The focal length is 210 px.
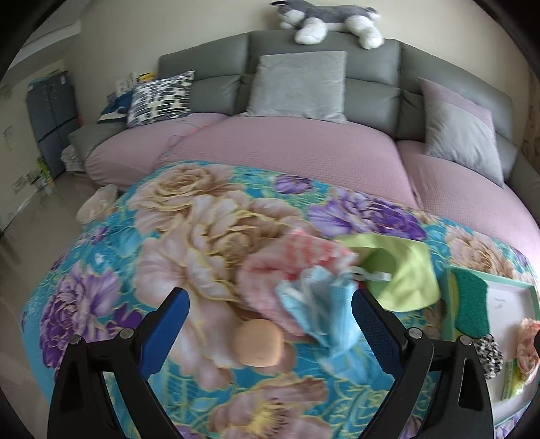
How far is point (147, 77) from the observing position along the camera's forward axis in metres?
1.17

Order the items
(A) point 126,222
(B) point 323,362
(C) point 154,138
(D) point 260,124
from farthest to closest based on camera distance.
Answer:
(C) point 154,138, (D) point 260,124, (A) point 126,222, (B) point 323,362

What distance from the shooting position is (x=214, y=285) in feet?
0.77

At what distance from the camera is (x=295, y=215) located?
12.44 inches

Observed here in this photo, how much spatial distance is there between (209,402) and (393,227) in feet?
1.12

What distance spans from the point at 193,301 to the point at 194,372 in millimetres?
86

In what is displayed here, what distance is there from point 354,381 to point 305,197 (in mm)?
283

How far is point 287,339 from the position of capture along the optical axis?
18.9 centimetres

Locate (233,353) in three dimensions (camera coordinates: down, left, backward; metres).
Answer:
(0.123, 0.037, -0.183)

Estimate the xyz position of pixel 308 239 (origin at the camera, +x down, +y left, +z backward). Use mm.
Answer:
(7, -39, -202)

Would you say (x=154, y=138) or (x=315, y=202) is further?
(x=154, y=138)

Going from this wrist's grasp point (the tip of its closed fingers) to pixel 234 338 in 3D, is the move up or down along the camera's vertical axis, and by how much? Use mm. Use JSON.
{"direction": "down", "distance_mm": 76}

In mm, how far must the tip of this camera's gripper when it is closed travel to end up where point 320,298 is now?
62

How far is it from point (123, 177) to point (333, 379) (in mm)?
950

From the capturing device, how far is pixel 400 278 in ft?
0.68

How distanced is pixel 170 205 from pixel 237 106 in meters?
0.86

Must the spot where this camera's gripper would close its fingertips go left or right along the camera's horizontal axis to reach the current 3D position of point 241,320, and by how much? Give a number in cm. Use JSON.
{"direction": "left", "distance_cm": 2.9}

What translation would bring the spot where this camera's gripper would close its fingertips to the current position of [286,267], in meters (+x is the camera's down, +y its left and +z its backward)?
(-0.001, -0.017, -0.067)

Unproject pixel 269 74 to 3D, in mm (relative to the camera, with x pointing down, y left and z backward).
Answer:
(-661, -3, -687)

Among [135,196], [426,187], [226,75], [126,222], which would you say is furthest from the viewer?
[226,75]

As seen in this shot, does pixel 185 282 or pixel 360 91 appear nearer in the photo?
pixel 185 282

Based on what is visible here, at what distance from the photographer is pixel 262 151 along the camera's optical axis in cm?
49.2

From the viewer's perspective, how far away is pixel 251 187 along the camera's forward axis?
0.37m

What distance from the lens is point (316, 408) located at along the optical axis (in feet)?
0.45

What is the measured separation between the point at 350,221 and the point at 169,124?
913 millimetres

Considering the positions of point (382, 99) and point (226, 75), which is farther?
point (226, 75)

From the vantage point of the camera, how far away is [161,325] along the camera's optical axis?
76 mm
